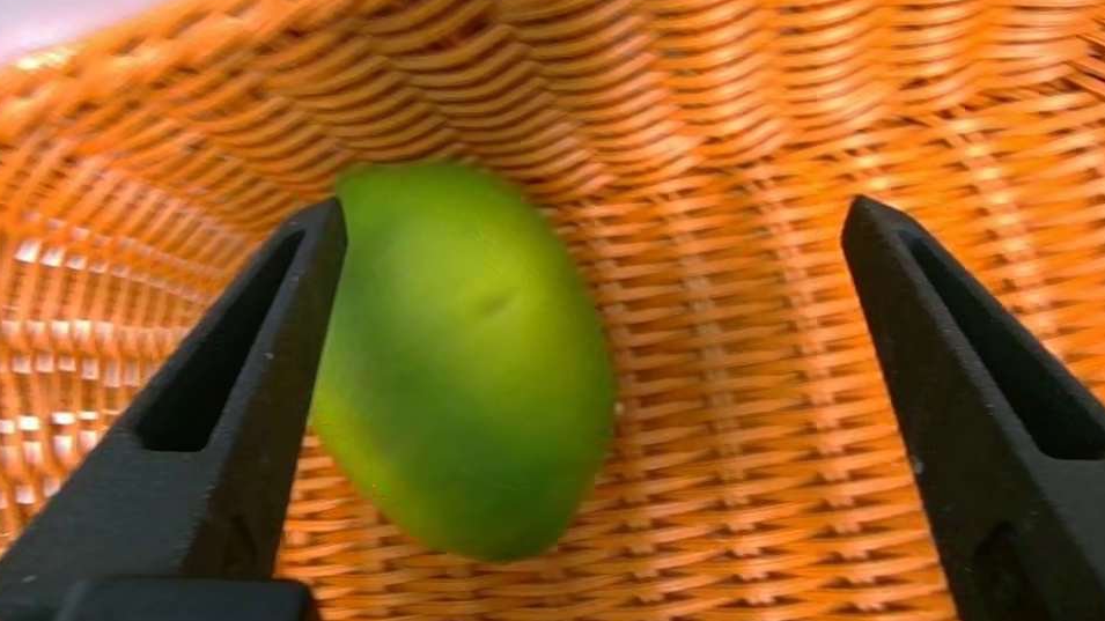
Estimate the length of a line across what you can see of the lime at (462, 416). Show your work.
Real span ≈ 8.1 cm
Edges: (448, 550), (488, 174)
Span in pixels = √((488 - 448)² + (550 - 174)²) = 378 px
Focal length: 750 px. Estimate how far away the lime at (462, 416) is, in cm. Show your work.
Distance = focal length · real span / span in pixels = 750 · 8.1 / 378 = 16.1 cm
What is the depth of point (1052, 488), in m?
0.074
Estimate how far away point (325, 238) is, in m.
0.118
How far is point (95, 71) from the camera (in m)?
0.144
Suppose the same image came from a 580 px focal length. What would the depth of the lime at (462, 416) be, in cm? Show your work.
Distance = focal length · real span / span in pixels = 580 · 8.1 / 378 = 12.4 cm
